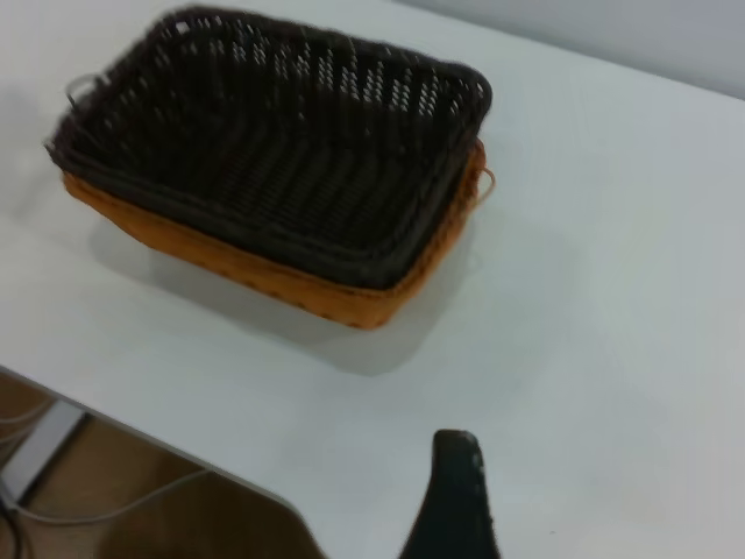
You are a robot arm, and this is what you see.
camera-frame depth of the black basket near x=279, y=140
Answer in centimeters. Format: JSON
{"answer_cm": 66}
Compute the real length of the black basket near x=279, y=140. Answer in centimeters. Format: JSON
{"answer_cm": 30}
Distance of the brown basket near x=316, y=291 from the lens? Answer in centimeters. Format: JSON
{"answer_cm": 52}
